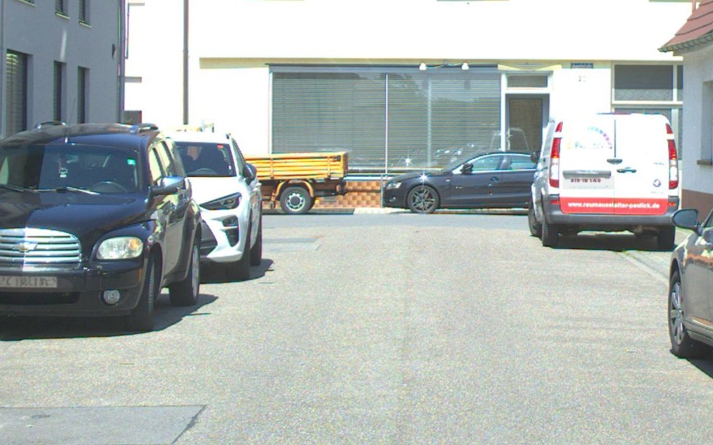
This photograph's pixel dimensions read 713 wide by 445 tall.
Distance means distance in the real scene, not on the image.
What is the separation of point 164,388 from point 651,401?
3.03m

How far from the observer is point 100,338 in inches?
674

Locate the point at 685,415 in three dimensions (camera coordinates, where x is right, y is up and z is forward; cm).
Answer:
(185, -108, 1228)

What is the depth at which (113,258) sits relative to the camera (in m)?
16.7

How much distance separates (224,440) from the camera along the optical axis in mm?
11269

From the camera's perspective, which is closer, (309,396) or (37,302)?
(309,396)

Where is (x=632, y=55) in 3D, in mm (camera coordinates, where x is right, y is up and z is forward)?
(6120, 3690, 48448)

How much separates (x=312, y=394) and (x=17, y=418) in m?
1.76

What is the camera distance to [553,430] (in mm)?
11548

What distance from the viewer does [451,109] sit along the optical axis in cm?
4904

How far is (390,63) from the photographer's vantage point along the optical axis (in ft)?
160

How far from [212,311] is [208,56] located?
2971 cm

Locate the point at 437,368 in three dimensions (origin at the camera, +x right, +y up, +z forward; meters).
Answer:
(0.53, -0.96, 14.49)

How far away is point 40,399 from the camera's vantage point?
13.2 m

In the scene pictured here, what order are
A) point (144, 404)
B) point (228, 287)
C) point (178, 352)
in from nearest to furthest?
point (144, 404) → point (178, 352) → point (228, 287)

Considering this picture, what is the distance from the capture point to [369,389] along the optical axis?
43.5 ft

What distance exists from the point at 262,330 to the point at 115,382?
11.6ft

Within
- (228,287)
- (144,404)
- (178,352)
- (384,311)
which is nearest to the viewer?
(144,404)

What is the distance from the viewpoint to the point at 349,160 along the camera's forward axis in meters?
45.9

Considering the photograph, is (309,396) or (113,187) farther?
(113,187)

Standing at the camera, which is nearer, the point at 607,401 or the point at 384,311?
the point at 607,401

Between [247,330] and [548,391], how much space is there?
4667mm

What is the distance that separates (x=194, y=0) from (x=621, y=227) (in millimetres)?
20918
